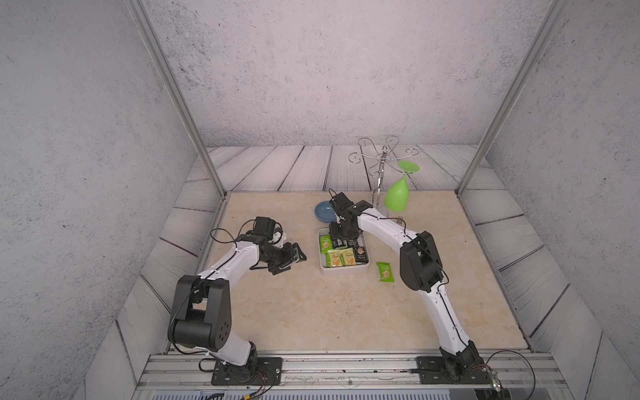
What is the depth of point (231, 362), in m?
0.603
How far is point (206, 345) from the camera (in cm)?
44.8
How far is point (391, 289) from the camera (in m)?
0.918
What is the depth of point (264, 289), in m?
0.923
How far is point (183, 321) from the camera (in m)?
0.457
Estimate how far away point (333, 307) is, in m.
0.880
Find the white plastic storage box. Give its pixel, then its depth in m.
(363, 269), 0.955 m
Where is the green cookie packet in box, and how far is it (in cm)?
(325, 242), 101.1 cm
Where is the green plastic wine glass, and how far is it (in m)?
(397, 200), 0.905 m
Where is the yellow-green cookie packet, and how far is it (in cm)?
(336, 260), 95.9 cm
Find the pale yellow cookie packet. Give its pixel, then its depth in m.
(347, 255), 0.971 m
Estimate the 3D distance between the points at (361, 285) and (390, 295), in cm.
10.8
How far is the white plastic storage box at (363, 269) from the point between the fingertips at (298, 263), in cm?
24.8
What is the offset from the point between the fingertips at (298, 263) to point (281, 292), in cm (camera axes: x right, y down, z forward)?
-6.3, 10.9, 2.1
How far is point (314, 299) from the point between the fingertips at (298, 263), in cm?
14.0
